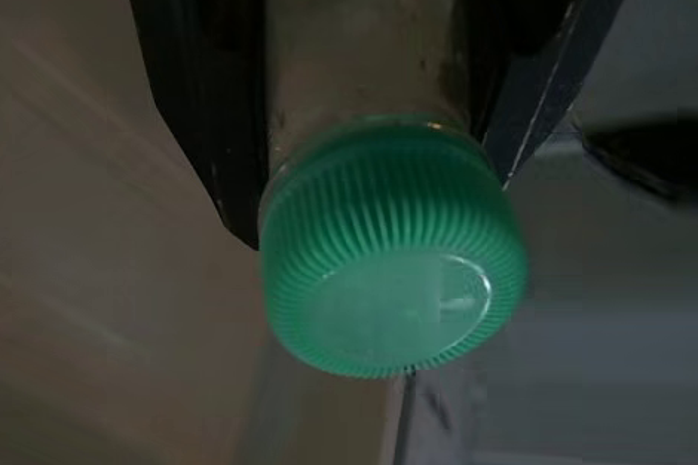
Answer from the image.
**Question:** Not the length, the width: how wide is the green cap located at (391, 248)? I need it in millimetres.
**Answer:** 29 millimetres, roughly.

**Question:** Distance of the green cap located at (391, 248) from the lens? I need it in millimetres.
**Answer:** The depth is 61 millimetres.

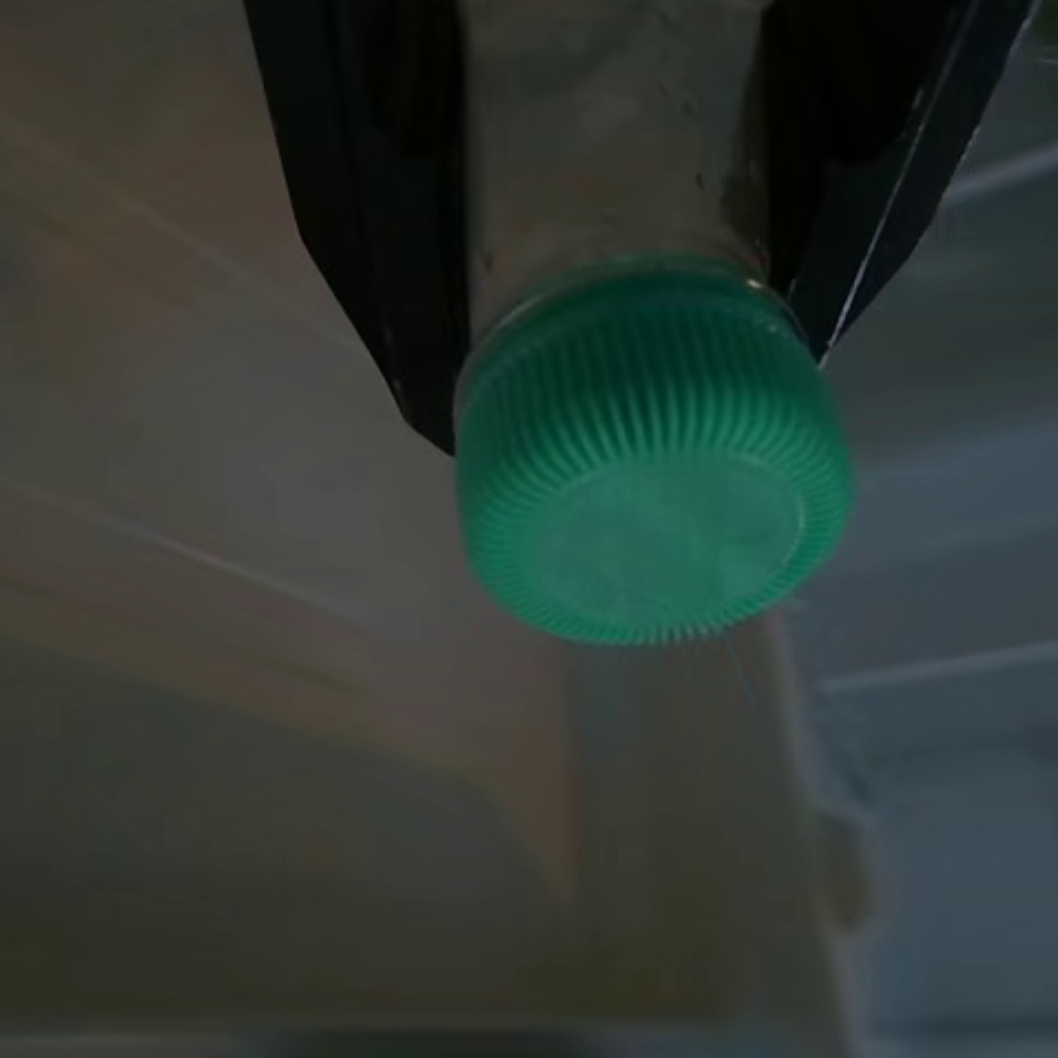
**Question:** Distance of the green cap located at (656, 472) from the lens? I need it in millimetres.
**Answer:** The depth is 65 millimetres.

